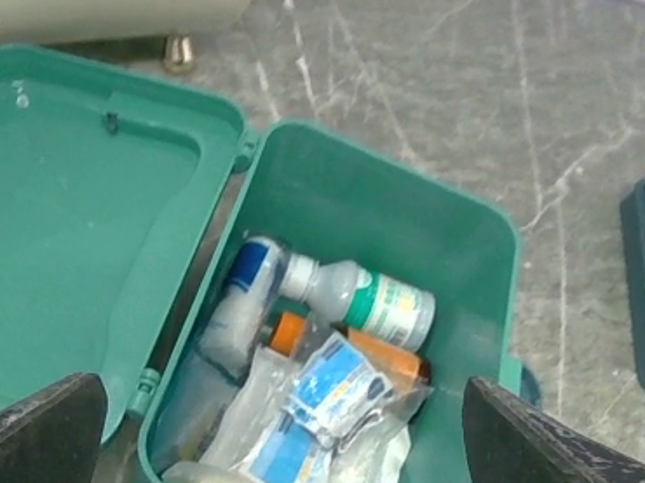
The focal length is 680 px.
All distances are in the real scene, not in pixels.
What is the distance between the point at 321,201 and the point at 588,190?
1.072ft

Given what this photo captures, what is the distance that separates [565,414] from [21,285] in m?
0.38

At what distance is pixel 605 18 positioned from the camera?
808mm

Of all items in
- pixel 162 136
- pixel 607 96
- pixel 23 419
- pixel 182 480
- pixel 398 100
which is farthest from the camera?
pixel 607 96

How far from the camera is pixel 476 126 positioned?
24.77 inches

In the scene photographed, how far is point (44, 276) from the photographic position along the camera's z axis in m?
0.33

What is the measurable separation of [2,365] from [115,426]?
2.74 inches

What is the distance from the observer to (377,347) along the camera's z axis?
0.41 metres

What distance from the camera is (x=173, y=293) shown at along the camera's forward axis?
0.30 meters

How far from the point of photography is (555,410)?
0.49 meters

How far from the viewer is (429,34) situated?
2.223ft

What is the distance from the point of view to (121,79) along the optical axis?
386 millimetres

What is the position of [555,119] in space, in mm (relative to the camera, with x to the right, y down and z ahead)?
(224, -116, 674)

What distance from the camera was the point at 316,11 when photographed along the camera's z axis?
636mm

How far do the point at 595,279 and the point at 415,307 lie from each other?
8.71 inches

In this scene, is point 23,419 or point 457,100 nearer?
point 23,419

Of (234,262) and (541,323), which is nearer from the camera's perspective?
(234,262)

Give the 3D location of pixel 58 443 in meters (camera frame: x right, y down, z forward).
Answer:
(-0.049, 0.037, 0.122)

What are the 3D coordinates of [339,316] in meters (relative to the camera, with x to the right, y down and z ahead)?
(0.010, 0.048, 0.430)

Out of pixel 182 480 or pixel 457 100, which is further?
pixel 457 100

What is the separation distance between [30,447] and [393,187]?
31.1 cm

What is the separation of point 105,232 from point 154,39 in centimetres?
24.7

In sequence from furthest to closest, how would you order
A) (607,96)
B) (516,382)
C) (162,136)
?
(607,96), (162,136), (516,382)
